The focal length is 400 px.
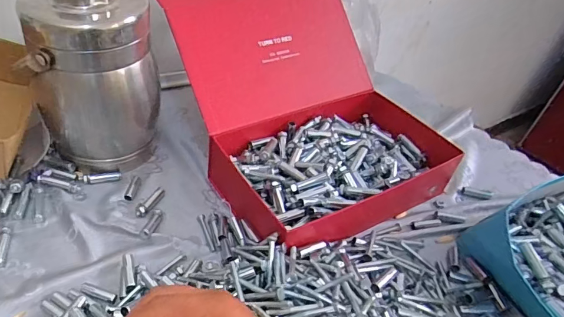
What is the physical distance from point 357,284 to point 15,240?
39.5 cm

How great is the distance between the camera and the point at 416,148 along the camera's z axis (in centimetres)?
63.0

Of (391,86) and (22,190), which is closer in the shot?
(22,190)

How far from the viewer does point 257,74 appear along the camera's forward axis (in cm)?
58.2

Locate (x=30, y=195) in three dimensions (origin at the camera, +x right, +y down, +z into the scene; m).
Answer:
(-0.326, 0.048, 0.484)

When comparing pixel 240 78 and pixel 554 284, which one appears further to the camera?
pixel 240 78

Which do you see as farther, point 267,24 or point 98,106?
point 267,24

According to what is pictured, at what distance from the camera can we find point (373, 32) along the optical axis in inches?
29.94

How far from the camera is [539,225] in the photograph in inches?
20.39

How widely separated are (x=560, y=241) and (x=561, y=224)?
0.97 inches

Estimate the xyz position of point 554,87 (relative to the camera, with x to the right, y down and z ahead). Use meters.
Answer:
(1.204, -0.312, 1.996)

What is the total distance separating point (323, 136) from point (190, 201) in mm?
211

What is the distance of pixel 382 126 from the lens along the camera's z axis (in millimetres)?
672

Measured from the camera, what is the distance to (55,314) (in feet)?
1.25

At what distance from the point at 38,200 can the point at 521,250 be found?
571 millimetres

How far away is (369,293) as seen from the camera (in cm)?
42.6

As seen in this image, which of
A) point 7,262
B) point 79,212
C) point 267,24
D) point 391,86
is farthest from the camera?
point 391,86

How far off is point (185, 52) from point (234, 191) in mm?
197

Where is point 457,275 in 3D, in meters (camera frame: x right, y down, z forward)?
(0.208, 0.142, 0.511)

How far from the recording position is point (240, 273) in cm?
41.6

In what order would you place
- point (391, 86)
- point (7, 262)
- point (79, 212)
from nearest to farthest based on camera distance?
point (7, 262) → point (79, 212) → point (391, 86)

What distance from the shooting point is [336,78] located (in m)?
0.64

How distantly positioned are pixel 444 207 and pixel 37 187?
0.56 m
